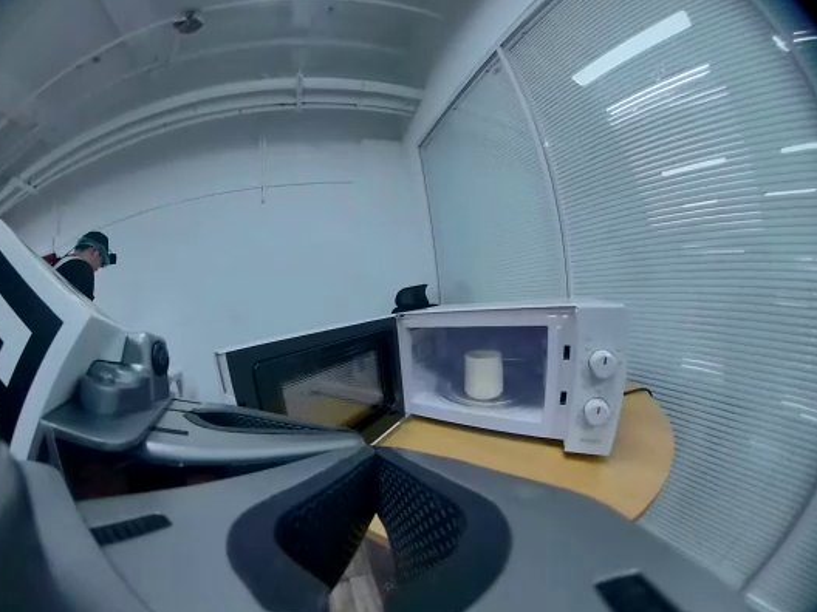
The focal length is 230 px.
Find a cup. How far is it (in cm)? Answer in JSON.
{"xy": [483, 373], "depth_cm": 47.6}
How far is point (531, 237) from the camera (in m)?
0.99
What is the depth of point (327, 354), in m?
0.37
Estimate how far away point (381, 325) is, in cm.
47.4
